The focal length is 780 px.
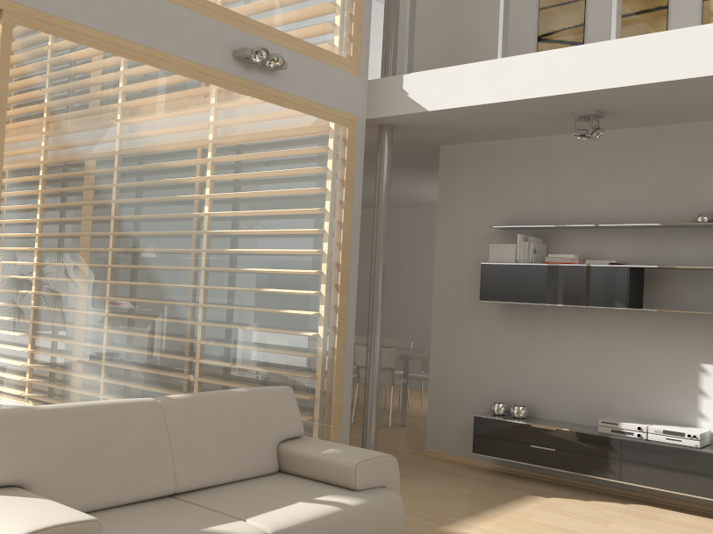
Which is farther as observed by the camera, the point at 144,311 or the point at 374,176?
the point at 374,176

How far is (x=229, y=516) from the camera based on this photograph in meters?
3.26

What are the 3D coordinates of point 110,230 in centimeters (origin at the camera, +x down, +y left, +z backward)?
(-20, 134, -428)

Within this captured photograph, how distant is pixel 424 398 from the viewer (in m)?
10.4

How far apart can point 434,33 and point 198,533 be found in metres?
5.19

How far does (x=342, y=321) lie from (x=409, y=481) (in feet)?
4.21

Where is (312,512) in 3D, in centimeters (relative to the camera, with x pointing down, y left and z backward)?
(105, 19, -335)

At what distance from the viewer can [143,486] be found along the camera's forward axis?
11.0ft

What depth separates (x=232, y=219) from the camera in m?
4.95

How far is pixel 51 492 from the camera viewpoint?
3.06m

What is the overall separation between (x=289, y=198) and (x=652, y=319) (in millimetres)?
2733

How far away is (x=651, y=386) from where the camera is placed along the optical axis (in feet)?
18.1

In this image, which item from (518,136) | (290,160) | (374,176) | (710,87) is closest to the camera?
(710,87)

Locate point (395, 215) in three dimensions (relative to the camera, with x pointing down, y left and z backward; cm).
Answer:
(-79, -60, -1186)

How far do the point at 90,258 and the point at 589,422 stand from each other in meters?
3.76

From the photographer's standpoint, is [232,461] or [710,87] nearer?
[232,461]

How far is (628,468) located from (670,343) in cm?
93

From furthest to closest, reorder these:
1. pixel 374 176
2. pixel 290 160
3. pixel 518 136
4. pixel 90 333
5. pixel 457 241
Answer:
pixel 374 176 > pixel 457 241 > pixel 518 136 > pixel 290 160 > pixel 90 333

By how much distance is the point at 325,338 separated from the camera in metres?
5.64

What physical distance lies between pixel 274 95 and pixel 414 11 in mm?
1408

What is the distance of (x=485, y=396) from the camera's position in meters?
6.39

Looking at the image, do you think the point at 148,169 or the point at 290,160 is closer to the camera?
the point at 148,169

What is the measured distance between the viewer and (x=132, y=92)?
14.4 feet
